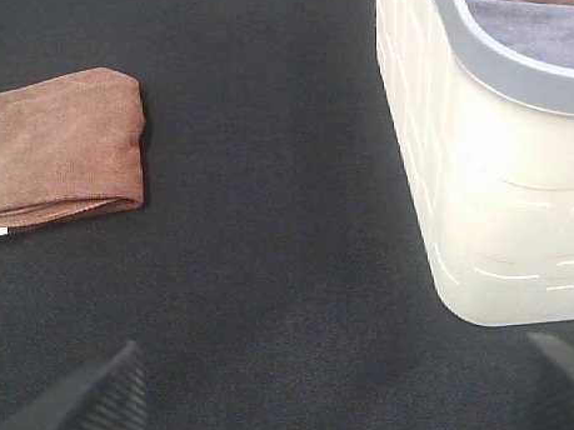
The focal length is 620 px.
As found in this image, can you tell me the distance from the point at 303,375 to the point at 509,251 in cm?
14.6

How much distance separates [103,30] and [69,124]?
15.7 cm

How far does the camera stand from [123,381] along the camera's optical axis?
0.11 metres

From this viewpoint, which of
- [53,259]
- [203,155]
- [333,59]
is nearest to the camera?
[53,259]

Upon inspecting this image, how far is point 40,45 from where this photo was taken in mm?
615

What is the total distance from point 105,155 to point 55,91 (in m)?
0.10

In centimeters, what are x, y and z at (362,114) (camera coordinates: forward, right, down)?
(53.4, 6.4, -8.6)

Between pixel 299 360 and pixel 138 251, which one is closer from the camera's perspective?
pixel 299 360

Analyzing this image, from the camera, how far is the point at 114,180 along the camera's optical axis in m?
0.47

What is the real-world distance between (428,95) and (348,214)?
0.13 m

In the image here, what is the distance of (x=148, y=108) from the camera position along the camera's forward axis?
550mm

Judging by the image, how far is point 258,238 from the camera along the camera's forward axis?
453mm

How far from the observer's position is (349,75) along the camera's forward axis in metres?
0.57

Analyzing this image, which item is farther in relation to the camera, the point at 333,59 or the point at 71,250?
the point at 333,59

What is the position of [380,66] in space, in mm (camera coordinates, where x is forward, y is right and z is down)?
(560, 84, -133)

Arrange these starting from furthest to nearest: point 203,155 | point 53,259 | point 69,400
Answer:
point 203,155 > point 53,259 > point 69,400

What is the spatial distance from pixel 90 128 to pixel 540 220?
354 millimetres

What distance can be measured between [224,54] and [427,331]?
0.34 metres

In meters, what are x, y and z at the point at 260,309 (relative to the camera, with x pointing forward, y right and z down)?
(0.415, -0.017, 0.063)

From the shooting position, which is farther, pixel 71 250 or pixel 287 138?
pixel 287 138

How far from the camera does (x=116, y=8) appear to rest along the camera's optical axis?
2.134 ft

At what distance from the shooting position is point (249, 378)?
38.4 centimetres

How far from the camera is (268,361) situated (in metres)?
0.39
